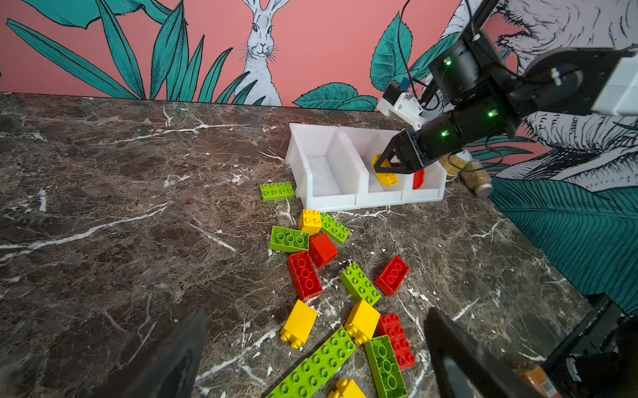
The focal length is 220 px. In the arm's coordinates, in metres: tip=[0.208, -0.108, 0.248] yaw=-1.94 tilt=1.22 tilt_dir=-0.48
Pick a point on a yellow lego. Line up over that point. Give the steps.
Yellow lego: at (386, 177)
Going straight down, the gripper lands at: (250, 380)
Offset right in the picture: about 0.207 m
Offset up in the picture: about 0.298 m
Picture right, in the arm's axes = (cos(yaw), sin(yaw)) = (cos(-1.94), sin(-1.94)) = (-0.361, -0.933)
Picture up, in the arm's axes = (-sin(yaw), cos(yaw)) = (0.933, -0.361)
Move = offset right * picture right + offset up * picture up = 0.207 * (-0.361, -0.933) + 0.298 * (0.933, -0.361) = (0.203, -0.301) m
New position = tip + move = (0.208, -0.108) + (0.203, -0.301) = (0.411, -0.409) m
Length of the move = sqrt(0.203^2 + (-0.301)^2) = 0.363 m
Lined up to begin with (within 0.02 m)? 0.363 >= 0.02, so no
